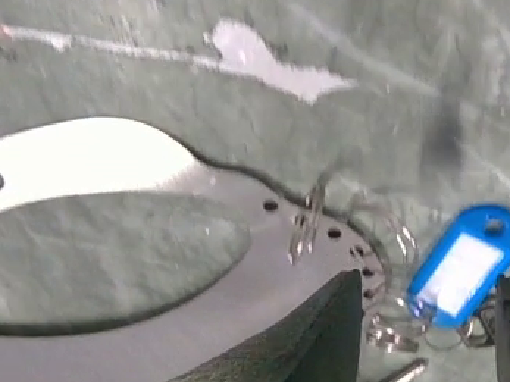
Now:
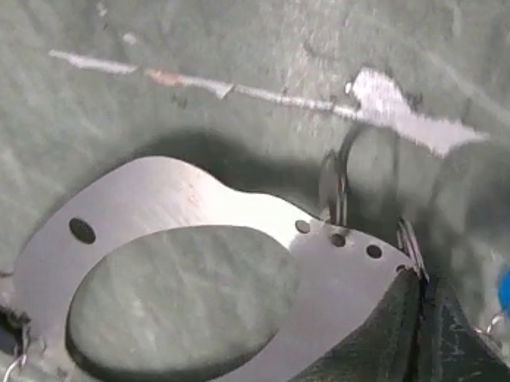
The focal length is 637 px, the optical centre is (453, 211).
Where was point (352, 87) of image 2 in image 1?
[210, 37]
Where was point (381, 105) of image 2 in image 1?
[243, 55]
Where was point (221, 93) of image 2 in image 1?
[58, 45]
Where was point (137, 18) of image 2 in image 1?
out of view
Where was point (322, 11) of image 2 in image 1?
out of view
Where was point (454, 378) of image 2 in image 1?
on the gripper
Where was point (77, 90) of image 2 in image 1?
out of view
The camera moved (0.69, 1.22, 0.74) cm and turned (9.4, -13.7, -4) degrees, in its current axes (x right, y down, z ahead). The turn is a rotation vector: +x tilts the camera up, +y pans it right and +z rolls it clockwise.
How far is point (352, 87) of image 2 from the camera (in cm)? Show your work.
Same point in image 1: (210, 37)
Lens distortion: small
Without the rotation = (210, 37) rotated by (-9.4, 13.7, 4) degrees = (386, 142)
Shift in y = 142 − 87 = 55 px
Pixels from centre = 142 − 211 = -69 px
Depth = (focal length × move down − pixels from centre × move ahead) ÷ shift = (637 × 1.22 − (-69) × 0.74) ÷ 55 = (777.14 − (-51.06)) ÷ 55 = 828.2 ÷ 55 = 15.1 cm
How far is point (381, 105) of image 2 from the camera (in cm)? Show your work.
Same point in image 1: (243, 55)
Lens distortion: small
Without the rotation = (243, 55) rotated by (-9.4, 13.7, 4) degrees = (413, 159)
Shift in y = 159 − 105 = 54 px
Pixels from centre = 159 − 211 = -52 px
Depth = (focal length × move down − pixels from centre × move ahead) ÷ shift = (637 × 1.22 − (-52) × 0.74) ÷ 54 = (777.14 − (-38.48)) ÷ 54 = 815.62 ÷ 54 = 15.1 cm
